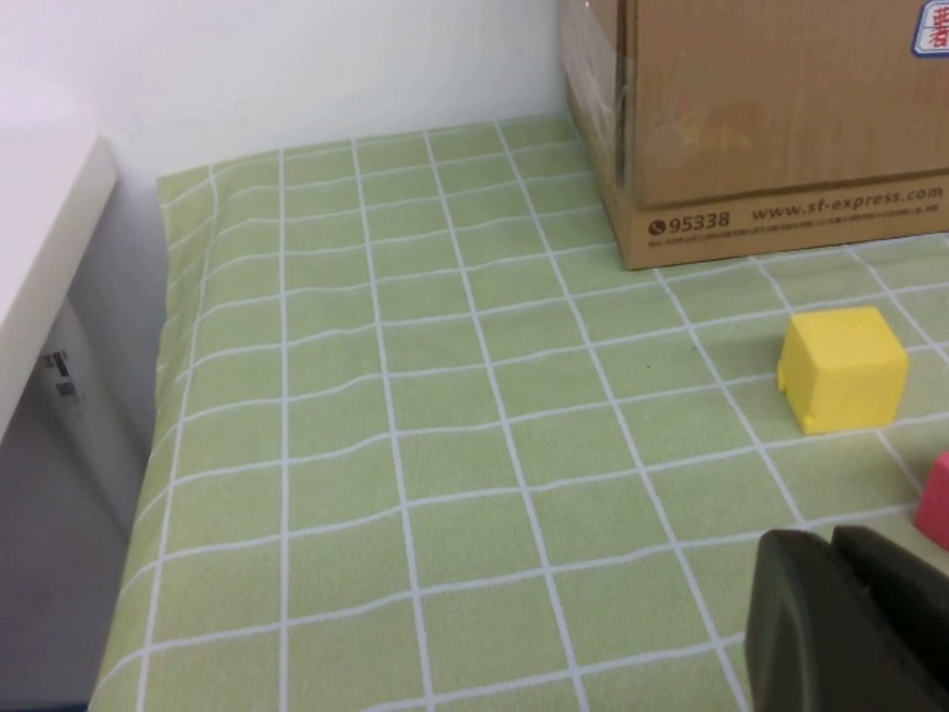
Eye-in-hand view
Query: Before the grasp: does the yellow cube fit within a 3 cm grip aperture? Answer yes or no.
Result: no
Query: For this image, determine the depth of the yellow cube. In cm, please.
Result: 33.9 cm
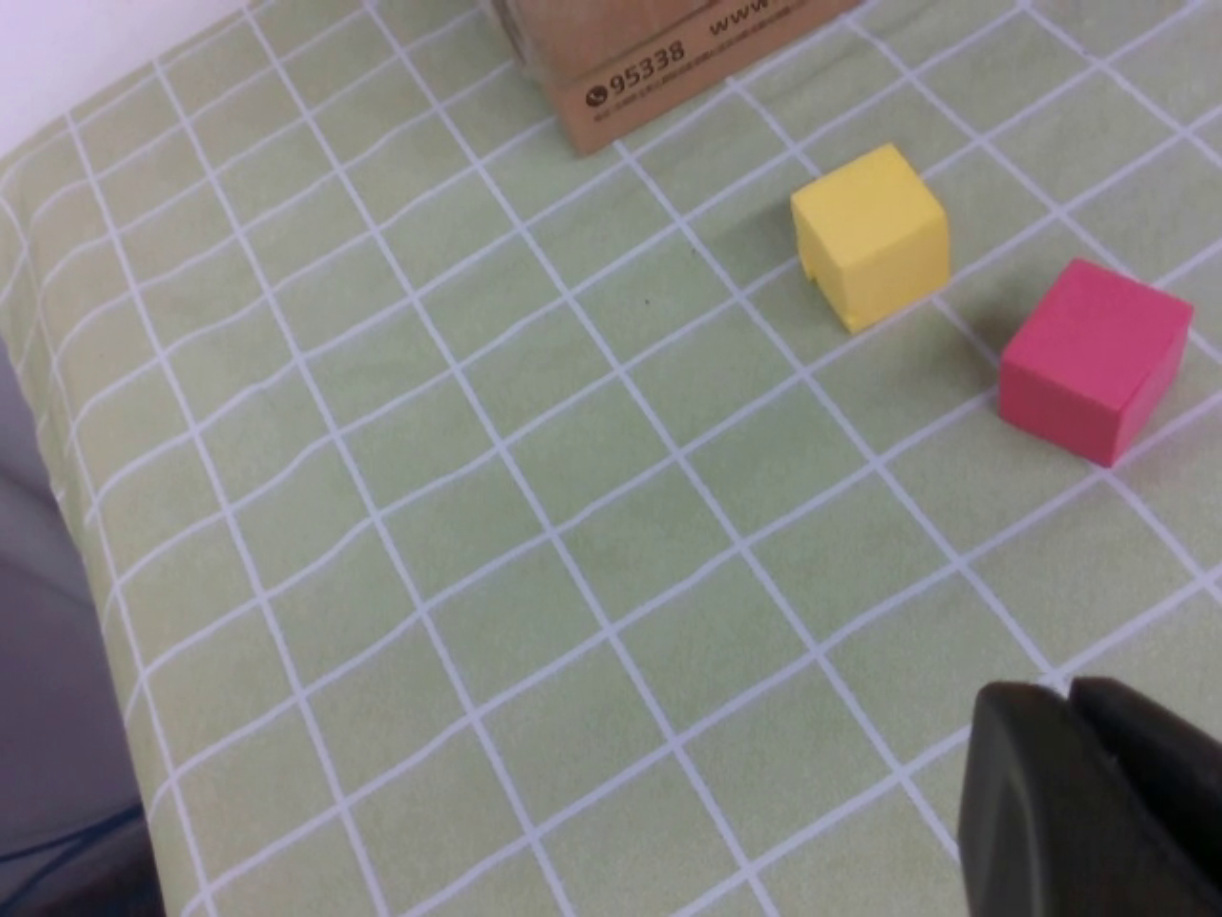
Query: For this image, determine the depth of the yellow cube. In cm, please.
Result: 34.2 cm
